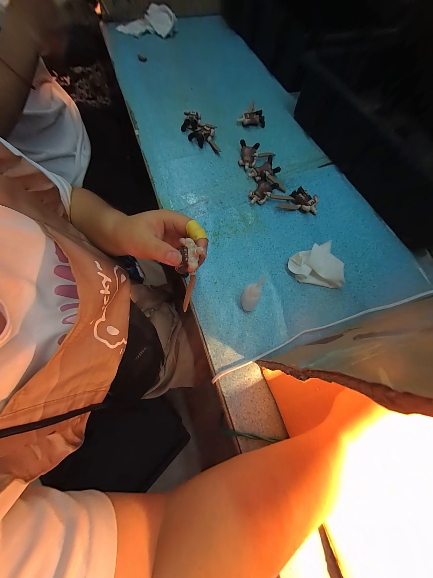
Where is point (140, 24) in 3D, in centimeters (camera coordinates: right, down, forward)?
(-22.0, -77.0, 54.1)

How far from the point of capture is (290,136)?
0.42 meters

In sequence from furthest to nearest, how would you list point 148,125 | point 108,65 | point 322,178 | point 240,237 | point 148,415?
point 108,65 > point 148,415 > point 148,125 > point 322,178 > point 240,237

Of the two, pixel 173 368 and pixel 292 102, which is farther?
pixel 292 102

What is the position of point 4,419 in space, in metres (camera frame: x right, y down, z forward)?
(-0.175, 0.108, 0.153)

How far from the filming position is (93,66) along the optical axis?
0.81 metres

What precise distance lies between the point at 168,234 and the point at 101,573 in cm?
28.0

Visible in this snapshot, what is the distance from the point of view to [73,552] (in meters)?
0.13

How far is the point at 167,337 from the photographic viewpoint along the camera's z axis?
416 millimetres

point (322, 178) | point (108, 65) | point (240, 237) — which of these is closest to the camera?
point (240, 237)

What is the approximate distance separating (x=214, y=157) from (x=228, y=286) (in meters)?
0.30

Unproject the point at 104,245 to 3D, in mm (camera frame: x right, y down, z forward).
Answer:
(-168, -64, 276)

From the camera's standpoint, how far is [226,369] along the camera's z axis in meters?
0.26

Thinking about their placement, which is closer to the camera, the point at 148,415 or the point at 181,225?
the point at 181,225

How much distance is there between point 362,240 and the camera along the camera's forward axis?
13.42 inches

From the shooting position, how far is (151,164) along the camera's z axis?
383 millimetres

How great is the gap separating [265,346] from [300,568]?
0.846ft

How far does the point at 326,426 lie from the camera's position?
0.642 ft

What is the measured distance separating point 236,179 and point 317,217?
177mm

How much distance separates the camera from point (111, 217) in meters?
0.25

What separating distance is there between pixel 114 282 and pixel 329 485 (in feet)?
1.04

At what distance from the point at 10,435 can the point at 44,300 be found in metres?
0.12

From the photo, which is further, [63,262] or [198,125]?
[198,125]
